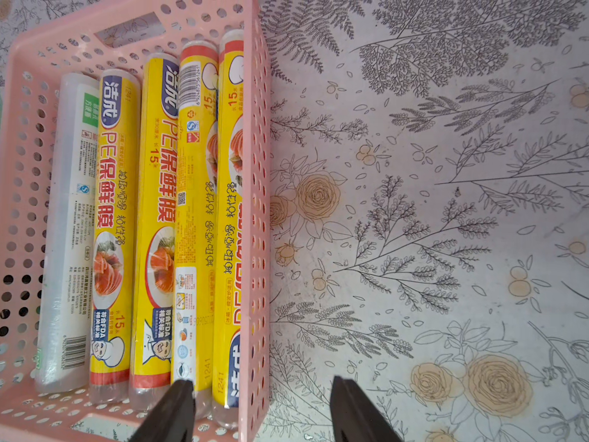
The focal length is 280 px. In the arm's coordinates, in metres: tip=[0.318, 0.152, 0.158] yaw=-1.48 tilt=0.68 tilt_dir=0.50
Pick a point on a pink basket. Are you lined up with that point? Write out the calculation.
Pink basket: pixel (31, 419)
Spot straight below the gripper: (314, 333)
Error right in the picture ≈ -0.230 m
Error up in the picture ≈ -0.068 m
Picture right, in the arm's axes = (cos(yaw), sin(yaw)) = (cos(-1.48), sin(-1.48)) = (0.091, -0.996)
Picture up, in the arm's axes = (-sin(yaw), cos(yaw)) = (0.996, 0.091)
Move = error right × picture right + error up × picture up = -0.230 × (0.091, -0.996) + (-0.068) × (0.996, 0.091) = (-0.089, 0.223) m
New position = tip + move = (0.318, 0.152) + (-0.089, 0.223) = (0.229, 0.375) m
Distance to move = √((-0.089)² + 0.223²) = 0.240 m
Lined up (within 0.02 m)? 0.240 ≥ 0.02, so no
